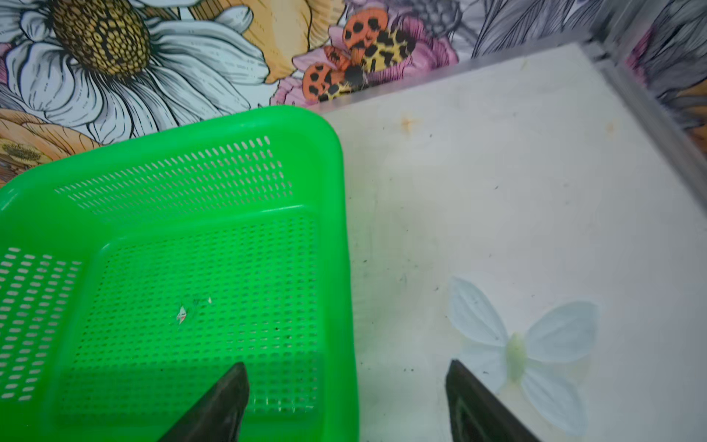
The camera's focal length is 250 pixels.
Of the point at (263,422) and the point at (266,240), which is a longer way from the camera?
The point at (266,240)
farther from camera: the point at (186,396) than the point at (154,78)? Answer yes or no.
No
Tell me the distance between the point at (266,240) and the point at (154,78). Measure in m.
0.249 metres
